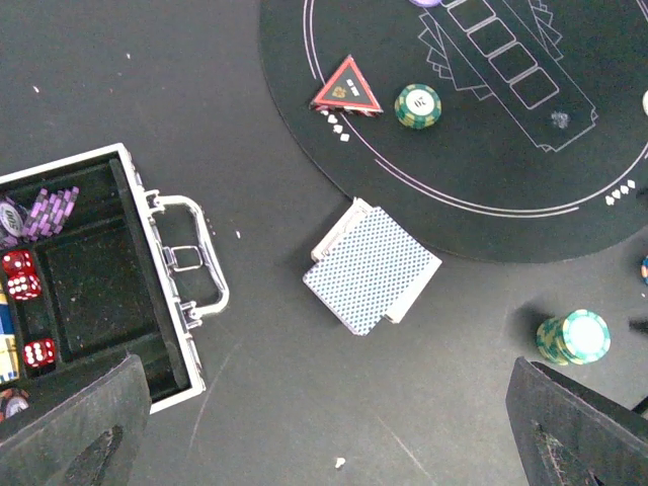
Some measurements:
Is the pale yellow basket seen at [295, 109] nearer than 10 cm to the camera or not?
not in view
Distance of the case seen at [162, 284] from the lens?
29.3 cm
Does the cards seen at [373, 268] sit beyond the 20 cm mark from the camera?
yes
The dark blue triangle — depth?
dark blue triangle not visible
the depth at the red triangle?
37.3 cm
